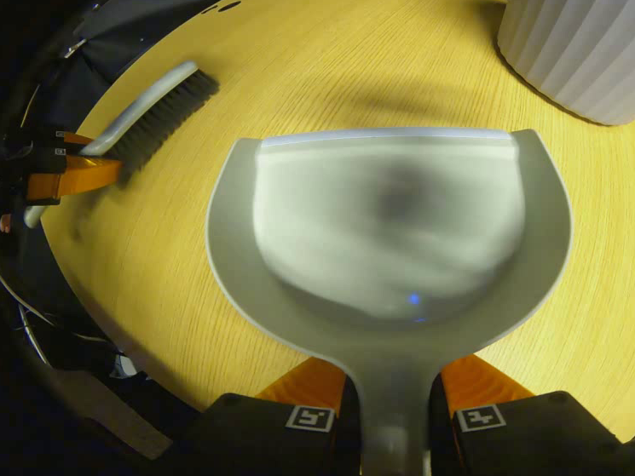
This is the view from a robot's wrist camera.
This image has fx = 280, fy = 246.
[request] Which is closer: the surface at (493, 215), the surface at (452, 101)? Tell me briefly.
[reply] It looks like the surface at (493, 215) is nearer.
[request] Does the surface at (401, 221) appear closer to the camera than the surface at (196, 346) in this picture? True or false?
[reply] true
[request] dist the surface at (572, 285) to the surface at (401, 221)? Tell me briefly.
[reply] Approximately 13.8 centimeters.
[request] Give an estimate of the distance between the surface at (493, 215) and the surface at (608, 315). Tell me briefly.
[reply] That's roughly 14.3 centimeters.
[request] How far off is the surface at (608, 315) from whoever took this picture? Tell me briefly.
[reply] Depth: 10.8 centimeters.
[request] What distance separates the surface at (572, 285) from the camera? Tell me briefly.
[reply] About 12.6 centimeters.
